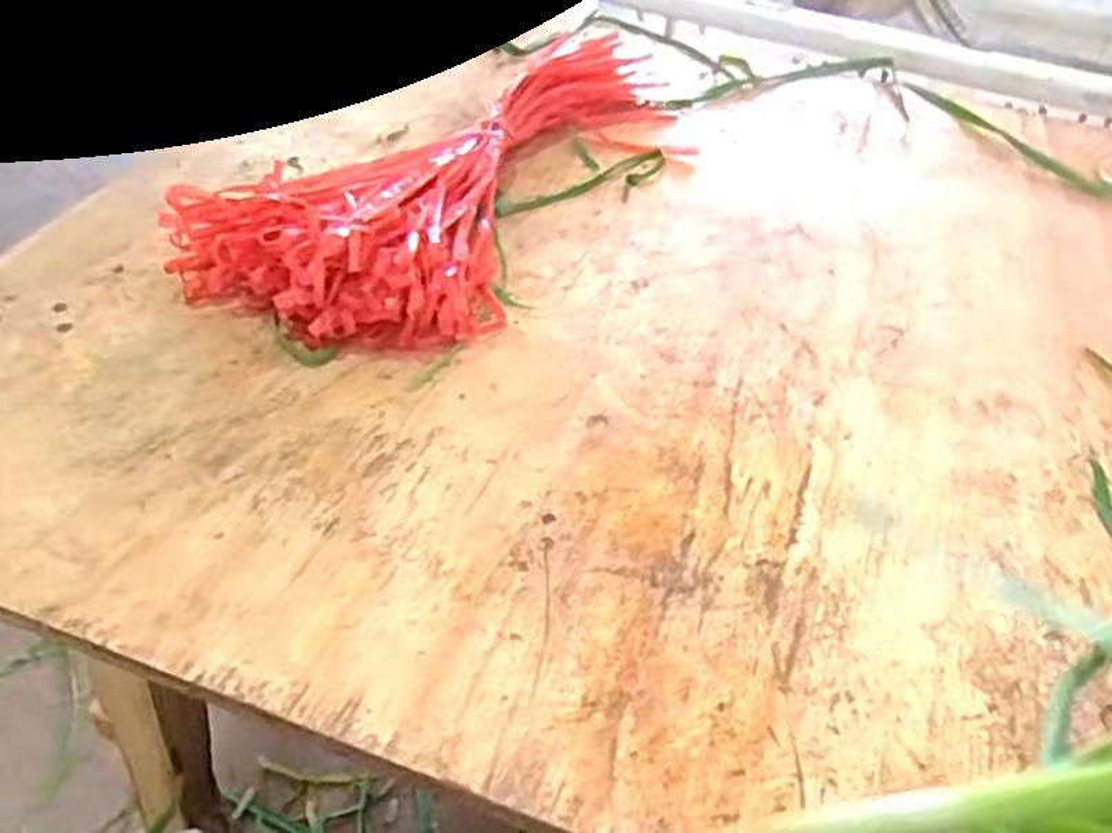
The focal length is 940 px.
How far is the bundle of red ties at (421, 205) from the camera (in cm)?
53.6
